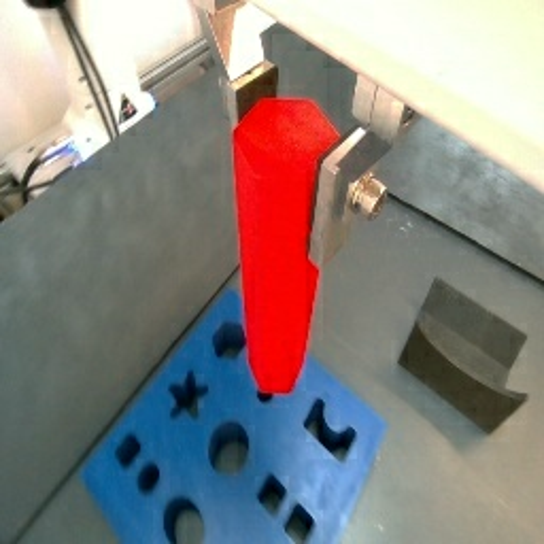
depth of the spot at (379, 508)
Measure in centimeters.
35.9 cm
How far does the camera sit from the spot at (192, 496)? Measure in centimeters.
32.4 cm
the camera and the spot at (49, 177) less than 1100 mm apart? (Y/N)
Y
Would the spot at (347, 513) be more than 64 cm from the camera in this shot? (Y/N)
N
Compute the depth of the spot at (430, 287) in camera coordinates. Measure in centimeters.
46.9 cm
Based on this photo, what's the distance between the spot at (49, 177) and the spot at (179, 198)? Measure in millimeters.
301 mm
